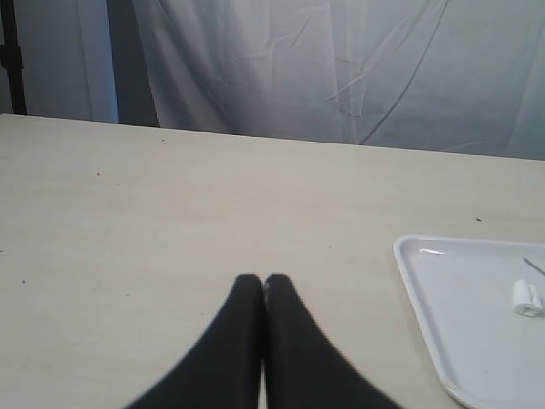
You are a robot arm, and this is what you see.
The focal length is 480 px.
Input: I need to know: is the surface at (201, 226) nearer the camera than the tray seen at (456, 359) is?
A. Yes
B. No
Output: B
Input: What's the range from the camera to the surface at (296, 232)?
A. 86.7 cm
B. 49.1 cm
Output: B
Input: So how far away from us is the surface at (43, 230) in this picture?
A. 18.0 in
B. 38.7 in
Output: A
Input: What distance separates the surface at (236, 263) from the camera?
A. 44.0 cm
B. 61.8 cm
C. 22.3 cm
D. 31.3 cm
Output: A
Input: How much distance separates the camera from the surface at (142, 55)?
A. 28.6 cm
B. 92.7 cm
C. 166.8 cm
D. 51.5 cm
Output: B
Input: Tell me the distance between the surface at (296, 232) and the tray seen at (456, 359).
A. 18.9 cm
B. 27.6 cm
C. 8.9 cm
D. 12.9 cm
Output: A
